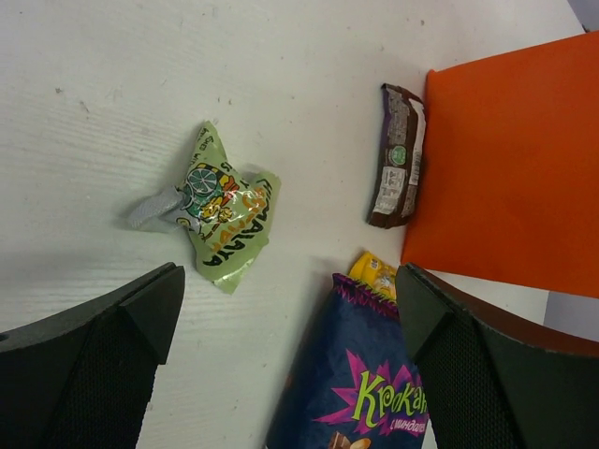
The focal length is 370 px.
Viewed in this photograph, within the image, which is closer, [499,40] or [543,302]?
[499,40]

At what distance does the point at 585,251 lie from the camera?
26.7 cm

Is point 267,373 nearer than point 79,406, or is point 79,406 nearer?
point 79,406

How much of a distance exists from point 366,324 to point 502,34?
0.424 metres

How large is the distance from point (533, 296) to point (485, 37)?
18.09 inches

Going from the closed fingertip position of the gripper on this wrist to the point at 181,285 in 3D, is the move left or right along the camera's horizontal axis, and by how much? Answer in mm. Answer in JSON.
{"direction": "left", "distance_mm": 42}

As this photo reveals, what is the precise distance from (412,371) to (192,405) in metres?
0.185

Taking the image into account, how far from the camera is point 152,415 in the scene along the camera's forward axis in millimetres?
231

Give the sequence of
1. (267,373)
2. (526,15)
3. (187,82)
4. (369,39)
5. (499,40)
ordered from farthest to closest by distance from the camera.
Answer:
(526,15)
(499,40)
(369,39)
(267,373)
(187,82)

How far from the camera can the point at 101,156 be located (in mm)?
196

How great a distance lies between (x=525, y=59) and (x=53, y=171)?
364 millimetres

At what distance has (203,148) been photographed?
21.8 cm

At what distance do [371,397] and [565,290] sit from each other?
16.9 cm

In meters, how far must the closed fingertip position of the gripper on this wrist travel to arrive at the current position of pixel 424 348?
0.059

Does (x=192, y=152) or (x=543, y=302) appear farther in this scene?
(x=543, y=302)

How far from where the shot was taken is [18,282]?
0.590 ft

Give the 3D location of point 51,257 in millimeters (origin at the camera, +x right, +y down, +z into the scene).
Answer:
(-132, 16, 187)

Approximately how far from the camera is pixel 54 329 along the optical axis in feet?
0.272

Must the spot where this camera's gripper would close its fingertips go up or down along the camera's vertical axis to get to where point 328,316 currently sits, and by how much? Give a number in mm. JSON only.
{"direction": "down", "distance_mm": 46}

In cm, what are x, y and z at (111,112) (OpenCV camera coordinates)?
(-10.5, -6.3, 19.7)

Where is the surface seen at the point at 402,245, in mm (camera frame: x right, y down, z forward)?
(102, 19, 381)

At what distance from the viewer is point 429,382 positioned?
11.0 centimetres

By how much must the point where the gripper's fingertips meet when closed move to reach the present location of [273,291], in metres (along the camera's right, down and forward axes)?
(-0.016, 0.025, 0.133)

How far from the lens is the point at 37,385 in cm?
7.3

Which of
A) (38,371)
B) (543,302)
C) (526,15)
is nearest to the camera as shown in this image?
(38,371)

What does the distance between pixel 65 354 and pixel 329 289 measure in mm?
253

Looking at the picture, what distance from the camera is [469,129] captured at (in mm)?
343
